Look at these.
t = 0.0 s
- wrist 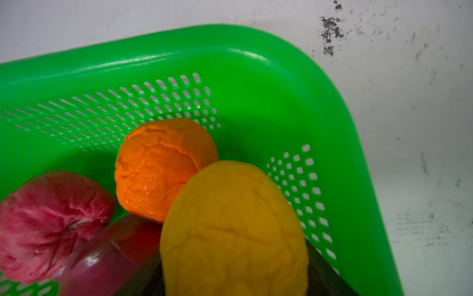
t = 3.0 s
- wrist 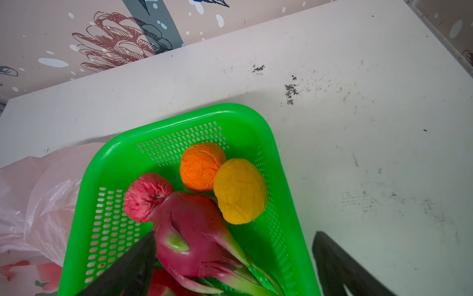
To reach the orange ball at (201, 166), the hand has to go left.
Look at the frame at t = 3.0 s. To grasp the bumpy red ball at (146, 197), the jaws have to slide left.
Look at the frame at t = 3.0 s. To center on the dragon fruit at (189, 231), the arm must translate left.
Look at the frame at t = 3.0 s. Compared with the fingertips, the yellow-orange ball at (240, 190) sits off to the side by 0.5 centimetres to the right.
